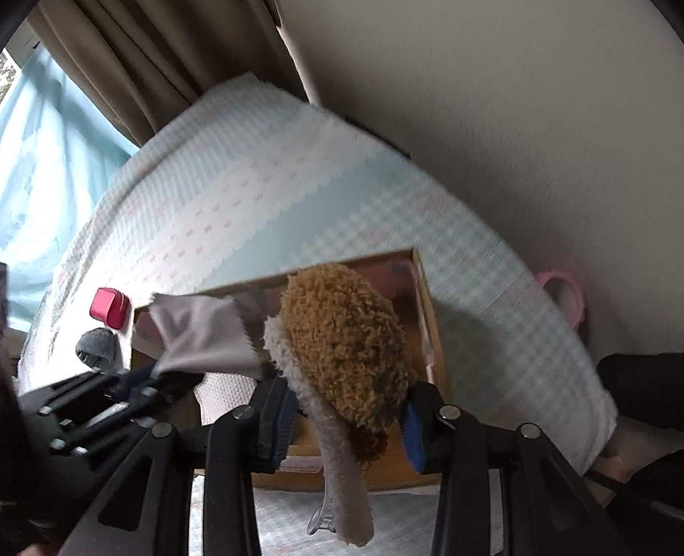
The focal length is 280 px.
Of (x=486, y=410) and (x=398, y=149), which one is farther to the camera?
(x=398, y=149)

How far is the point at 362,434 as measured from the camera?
8.8 cm

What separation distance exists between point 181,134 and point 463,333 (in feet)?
2.263

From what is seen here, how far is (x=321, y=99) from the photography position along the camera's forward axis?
2.322 feet

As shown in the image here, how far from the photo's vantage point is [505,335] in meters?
0.250

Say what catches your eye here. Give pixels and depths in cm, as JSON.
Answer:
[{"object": "box", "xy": [433, 334], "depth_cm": 17.3}]

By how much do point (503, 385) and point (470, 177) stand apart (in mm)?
369

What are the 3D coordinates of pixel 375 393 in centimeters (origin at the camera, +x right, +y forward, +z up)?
(1.1, 8.5, -3.7)

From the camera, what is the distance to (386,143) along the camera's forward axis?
0.597 m

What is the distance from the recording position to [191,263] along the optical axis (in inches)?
15.02

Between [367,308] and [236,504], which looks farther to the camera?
[367,308]

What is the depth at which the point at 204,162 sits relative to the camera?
1.525 feet

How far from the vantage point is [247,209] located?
1.279 feet

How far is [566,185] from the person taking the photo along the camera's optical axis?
269 mm

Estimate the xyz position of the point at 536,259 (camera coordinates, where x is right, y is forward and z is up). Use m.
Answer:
(0.343, 0.401, 0.036)

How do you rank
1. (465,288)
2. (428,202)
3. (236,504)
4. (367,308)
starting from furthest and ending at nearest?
(428,202)
(465,288)
(367,308)
(236,504)

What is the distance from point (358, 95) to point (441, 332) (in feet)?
1.869

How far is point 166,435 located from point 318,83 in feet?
2.784
